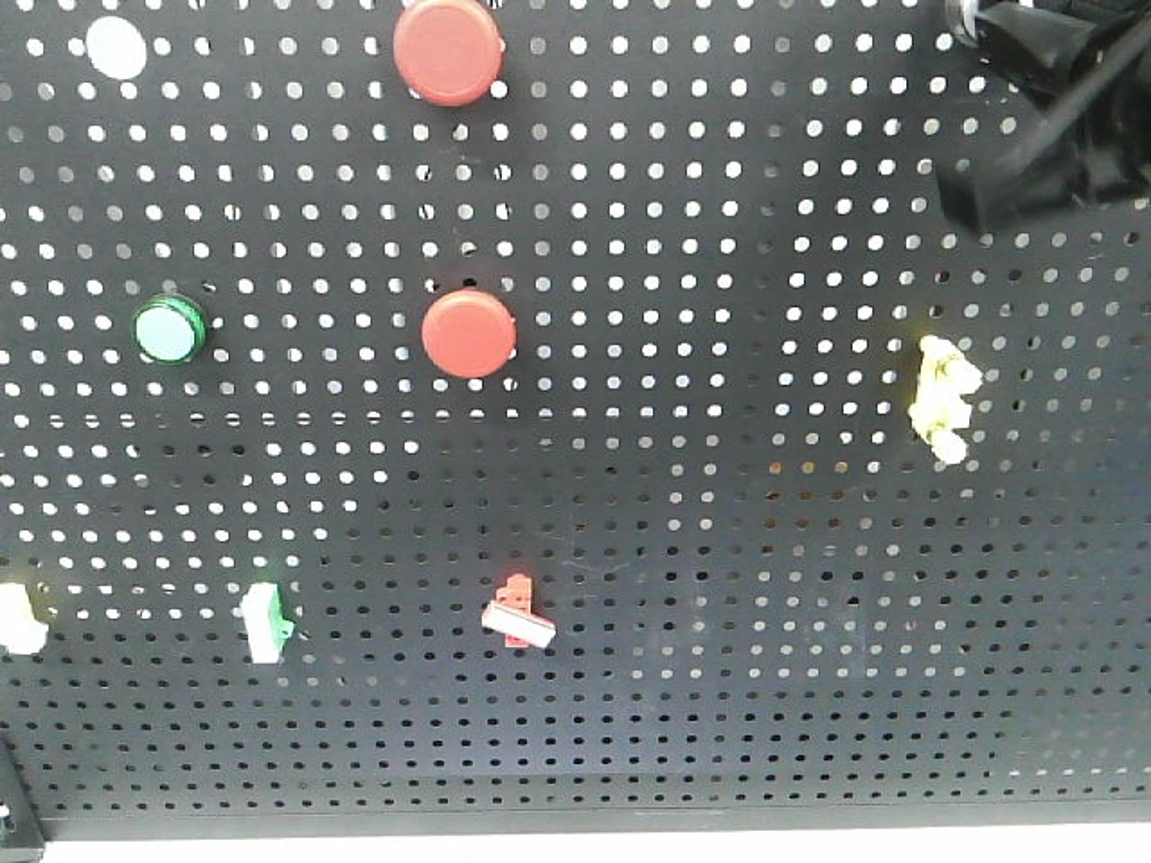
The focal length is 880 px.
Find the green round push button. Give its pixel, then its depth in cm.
(169, 331), 37.4 cm
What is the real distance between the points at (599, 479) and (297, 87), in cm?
21.5
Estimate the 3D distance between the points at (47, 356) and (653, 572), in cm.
29.9
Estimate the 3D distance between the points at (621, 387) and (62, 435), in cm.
25.8
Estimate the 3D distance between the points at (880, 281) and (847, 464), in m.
0.09
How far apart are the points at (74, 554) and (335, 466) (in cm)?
14.3
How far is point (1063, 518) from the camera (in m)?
0.44
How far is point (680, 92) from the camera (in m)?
0.35
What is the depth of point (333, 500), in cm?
42.5
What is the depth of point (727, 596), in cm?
45.7
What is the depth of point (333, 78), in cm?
34.4
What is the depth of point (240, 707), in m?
0.49
